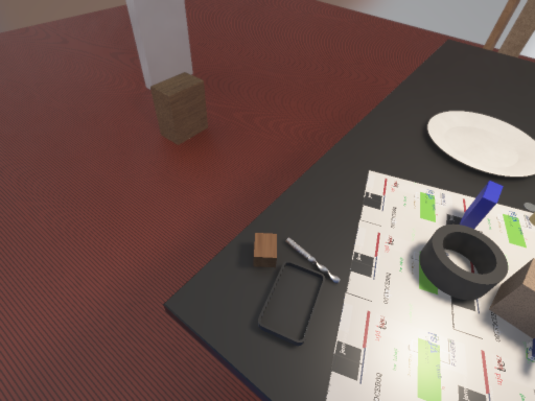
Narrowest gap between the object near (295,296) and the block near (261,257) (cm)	1.0
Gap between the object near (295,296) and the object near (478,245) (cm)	16.4
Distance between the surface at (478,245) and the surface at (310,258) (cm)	26.6
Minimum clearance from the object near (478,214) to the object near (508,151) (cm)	12.7
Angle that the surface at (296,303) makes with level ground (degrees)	0
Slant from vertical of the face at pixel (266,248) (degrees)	90
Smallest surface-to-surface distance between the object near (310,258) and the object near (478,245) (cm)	14.0
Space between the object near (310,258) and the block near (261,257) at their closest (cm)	1.6
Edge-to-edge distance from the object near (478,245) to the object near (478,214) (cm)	4.0
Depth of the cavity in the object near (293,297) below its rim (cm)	0.9
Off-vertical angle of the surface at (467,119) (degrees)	71
